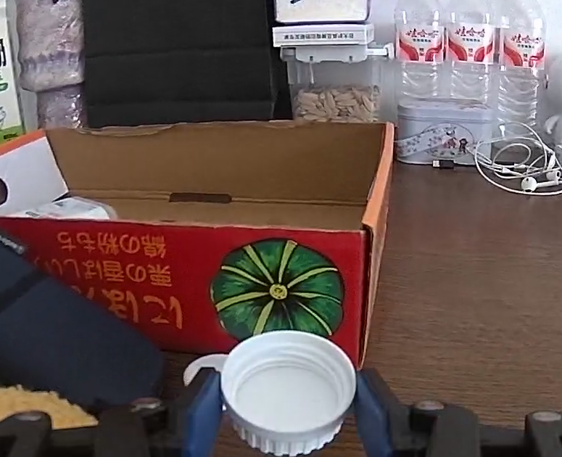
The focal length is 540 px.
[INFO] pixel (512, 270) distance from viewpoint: 33cm
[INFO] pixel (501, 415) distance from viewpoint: 21cm
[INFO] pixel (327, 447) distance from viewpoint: 20cm
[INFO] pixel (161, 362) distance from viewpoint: 23cm
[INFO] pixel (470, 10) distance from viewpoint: 59cm
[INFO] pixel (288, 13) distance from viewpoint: 54cm
